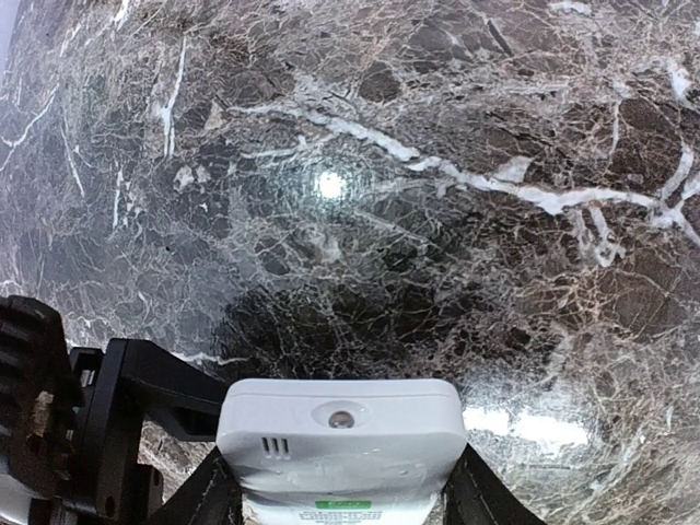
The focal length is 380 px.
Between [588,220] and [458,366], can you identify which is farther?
[458,366]

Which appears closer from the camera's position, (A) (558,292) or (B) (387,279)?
(A) (558,292)

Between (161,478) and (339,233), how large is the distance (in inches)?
5.61

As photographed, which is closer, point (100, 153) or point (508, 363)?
point (508, 363)

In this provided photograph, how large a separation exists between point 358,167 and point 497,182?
0.171 ft

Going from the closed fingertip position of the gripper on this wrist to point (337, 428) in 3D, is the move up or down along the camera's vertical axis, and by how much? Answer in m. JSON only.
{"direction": "up", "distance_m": 0.019}

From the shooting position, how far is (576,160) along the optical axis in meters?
0.105

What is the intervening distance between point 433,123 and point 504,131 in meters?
0.026

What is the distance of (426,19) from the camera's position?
0.392 feet

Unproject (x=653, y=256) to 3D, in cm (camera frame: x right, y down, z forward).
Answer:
(10.6, -0.2, 9.6)

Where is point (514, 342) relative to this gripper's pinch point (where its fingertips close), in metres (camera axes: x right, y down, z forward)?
(0.062, -0.024, 0.028)

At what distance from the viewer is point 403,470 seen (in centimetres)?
7.5

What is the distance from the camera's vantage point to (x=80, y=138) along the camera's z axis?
0.764ft

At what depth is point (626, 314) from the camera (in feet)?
0.336

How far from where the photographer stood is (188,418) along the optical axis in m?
0.147

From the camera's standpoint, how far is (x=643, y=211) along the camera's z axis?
96 millimetres

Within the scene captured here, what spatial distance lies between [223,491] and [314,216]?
10.7cm

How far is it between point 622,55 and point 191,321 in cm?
23.0

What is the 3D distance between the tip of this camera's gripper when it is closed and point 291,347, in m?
0.075

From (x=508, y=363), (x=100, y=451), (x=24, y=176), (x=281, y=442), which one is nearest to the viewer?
(x=281, y=442)

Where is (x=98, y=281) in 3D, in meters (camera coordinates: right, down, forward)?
(-0.176, 0.013, 0.235)

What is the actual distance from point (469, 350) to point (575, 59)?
11.2 cm

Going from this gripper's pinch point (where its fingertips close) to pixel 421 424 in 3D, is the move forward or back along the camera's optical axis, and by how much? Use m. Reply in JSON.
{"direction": "back", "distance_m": 0.023}

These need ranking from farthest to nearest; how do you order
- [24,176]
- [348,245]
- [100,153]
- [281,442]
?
1. [24,176]
2. [100,153]
3. [348,245]
4. [281,442]

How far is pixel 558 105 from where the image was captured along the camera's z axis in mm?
105

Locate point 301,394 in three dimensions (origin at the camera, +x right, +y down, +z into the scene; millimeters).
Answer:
(-8, 28, 76)

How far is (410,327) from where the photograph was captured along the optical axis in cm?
13.8
